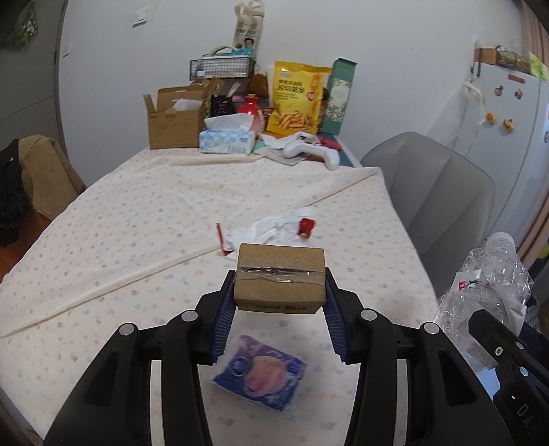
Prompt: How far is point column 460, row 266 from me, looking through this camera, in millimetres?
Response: The depth is 394 millimetres.

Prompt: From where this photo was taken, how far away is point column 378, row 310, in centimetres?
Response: Close to 23.8 centimetres.

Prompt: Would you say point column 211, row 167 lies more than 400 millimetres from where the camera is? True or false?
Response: true

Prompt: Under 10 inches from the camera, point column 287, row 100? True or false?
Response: false

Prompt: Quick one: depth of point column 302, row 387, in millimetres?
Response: Point column 302, row 387 sits about 163 millimetres away.

